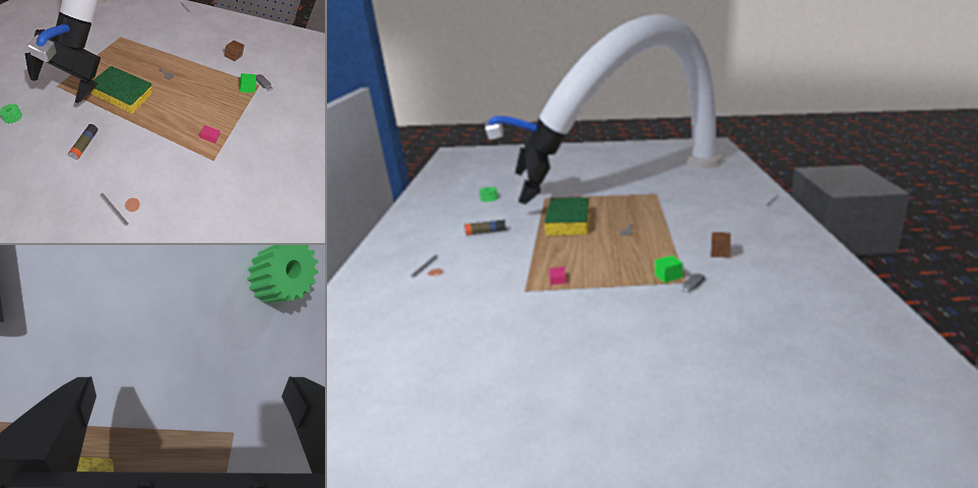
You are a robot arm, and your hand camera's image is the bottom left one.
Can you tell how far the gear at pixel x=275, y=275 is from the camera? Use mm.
approximately 152 millimetres

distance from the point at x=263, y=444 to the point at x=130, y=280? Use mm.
approximately 154 millimetres

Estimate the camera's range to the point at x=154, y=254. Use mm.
approximately 154 millimetres

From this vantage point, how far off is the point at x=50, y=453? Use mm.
approximately 82 millimetres

